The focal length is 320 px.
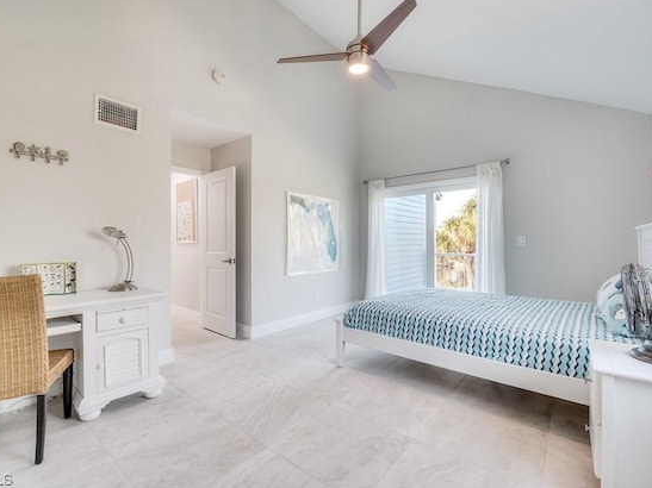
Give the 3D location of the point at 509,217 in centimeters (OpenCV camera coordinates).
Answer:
(226, -33, 414)

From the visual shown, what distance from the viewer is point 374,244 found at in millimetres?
5184

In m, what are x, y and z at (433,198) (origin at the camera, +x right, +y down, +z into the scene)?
(1.55, -0.67, 4.80)

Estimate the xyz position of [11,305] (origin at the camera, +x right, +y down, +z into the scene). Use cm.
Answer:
(-160, 31, 158)

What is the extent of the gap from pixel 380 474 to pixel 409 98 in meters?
4.74

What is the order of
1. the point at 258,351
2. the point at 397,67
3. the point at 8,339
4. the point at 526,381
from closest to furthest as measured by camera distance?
the point at 8,339, the point at 526,381, the point at 258,351, the point at 397,67

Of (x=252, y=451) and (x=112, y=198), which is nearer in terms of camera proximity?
(x=252, y=451)

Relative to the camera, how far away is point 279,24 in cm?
403

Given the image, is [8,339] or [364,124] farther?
[364,124]

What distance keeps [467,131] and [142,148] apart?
154 inches

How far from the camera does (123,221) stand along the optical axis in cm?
273

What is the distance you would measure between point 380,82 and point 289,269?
2.44 metres

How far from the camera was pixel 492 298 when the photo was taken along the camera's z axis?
3308 millimetres

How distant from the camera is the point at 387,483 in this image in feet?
5.12

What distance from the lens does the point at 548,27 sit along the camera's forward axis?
243cm

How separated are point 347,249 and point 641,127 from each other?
11.8 ft

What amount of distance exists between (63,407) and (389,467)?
2099mm

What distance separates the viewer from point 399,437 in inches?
75.8

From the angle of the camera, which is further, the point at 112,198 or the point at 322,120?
the point at 322,120

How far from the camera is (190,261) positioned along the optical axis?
4888 mm

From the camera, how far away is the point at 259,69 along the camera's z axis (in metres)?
3.82

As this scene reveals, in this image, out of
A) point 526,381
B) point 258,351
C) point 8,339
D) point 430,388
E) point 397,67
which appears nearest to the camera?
point 8,339

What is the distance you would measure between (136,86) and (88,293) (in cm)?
182
